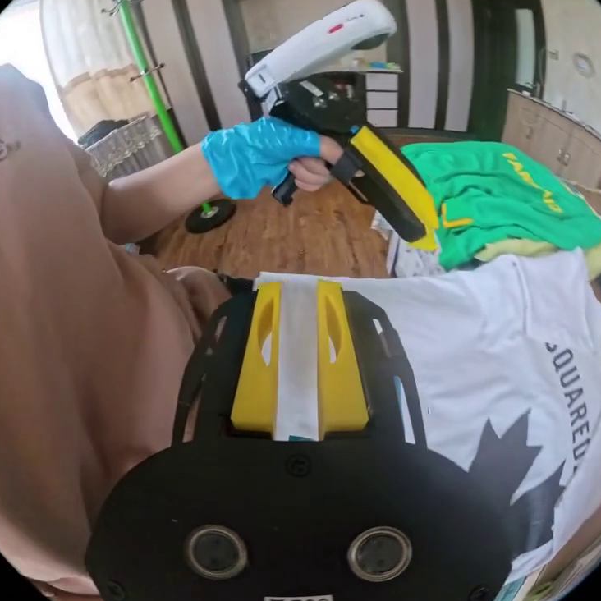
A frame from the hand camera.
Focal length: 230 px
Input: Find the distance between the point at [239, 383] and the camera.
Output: 7.0cm.
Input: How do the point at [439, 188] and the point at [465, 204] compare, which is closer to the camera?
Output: The point at [465, 204].
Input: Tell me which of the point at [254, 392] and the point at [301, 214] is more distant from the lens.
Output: The point at [301, 214].
